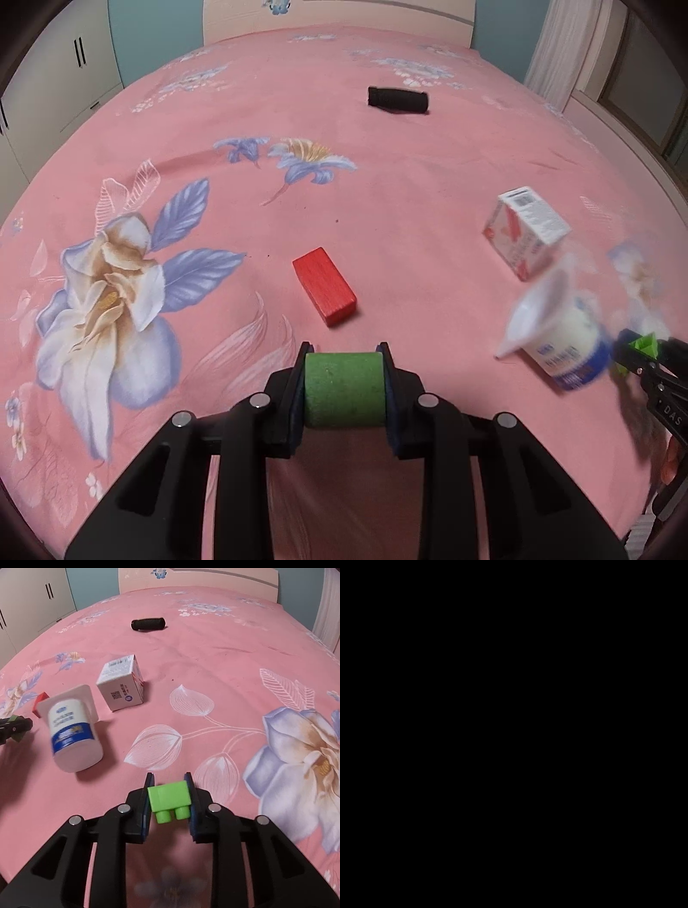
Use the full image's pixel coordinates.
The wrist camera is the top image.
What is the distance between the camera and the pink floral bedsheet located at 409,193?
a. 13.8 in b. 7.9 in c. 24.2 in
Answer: b
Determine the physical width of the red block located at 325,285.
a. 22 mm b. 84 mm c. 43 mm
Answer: a
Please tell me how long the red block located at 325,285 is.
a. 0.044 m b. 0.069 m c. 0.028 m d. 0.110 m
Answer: a
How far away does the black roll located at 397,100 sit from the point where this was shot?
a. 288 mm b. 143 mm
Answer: a
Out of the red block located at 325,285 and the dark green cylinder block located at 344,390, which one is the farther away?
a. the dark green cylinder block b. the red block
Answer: b
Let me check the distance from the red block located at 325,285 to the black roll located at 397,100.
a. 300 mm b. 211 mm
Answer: a
